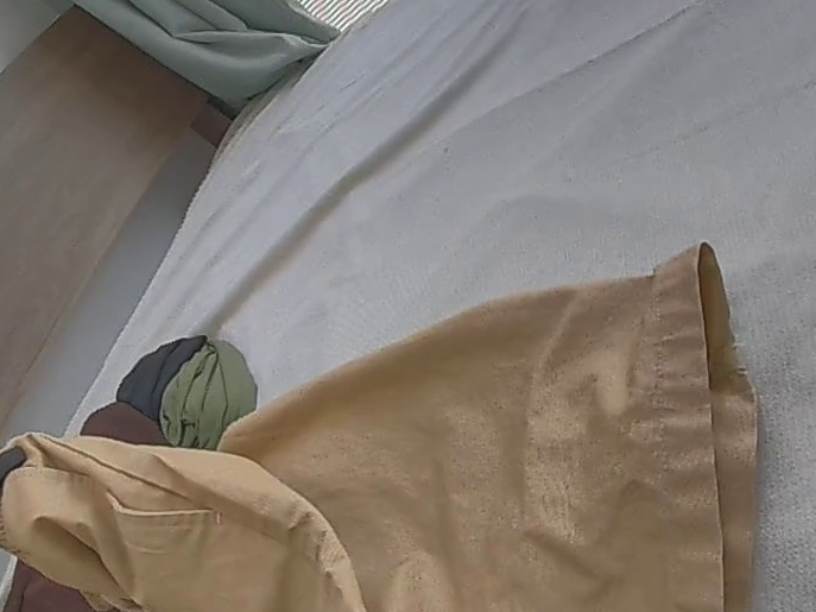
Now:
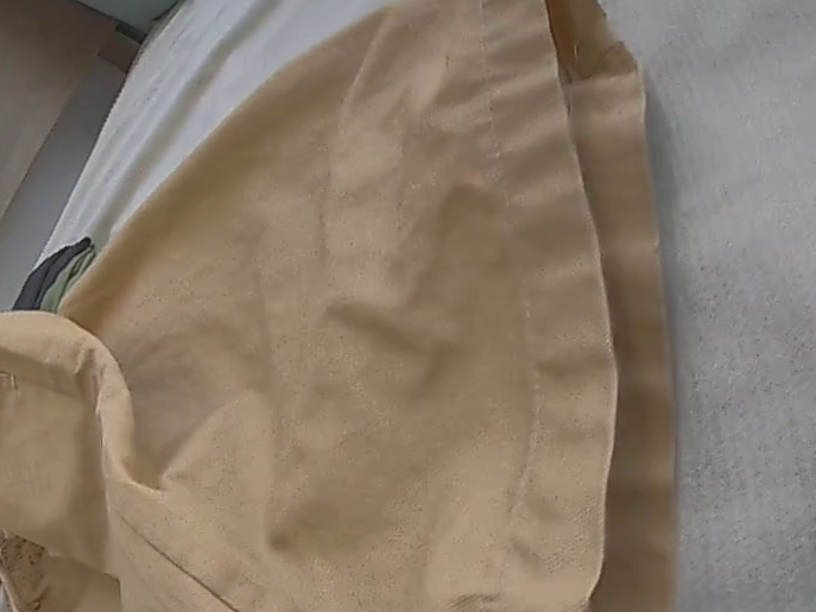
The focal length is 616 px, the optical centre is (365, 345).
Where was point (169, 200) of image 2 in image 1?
[354, 380]
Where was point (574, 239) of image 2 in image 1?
[708, 536]
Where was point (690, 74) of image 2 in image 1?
[784, 395]
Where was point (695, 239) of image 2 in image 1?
[772, 524]
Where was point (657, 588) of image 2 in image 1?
out of view
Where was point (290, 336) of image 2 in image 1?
[476, 530]
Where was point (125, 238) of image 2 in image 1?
[301, 393]
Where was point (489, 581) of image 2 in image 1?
out of view
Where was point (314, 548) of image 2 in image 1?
out of view
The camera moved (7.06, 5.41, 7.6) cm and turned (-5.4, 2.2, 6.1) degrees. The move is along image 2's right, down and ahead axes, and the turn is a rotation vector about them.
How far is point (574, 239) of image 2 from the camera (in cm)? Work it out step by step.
Same point in image 1: (708, 536)
Lens distortion: too large to triangulate
Depth: about 11.5 cm
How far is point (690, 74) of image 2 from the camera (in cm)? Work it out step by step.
Same point in image 1: (784, 395)
Lens distortion: too large to triangulate
Depth: about 14.4 cm
